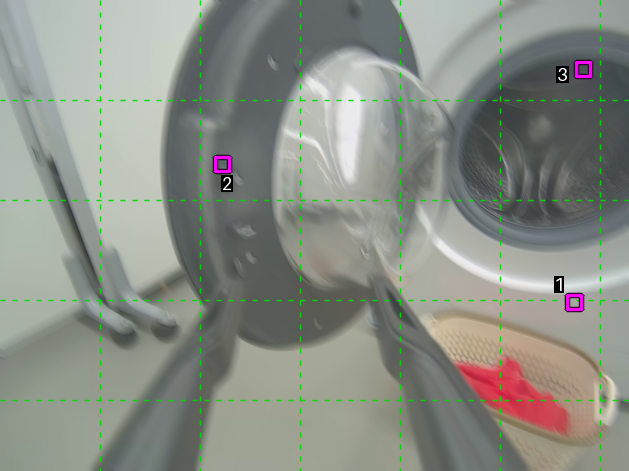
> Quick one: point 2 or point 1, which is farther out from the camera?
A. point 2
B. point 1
B. point 1
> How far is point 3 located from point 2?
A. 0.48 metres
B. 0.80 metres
B. 0.80 metres
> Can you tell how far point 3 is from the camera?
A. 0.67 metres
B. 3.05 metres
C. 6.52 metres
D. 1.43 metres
A. 0.67 metres
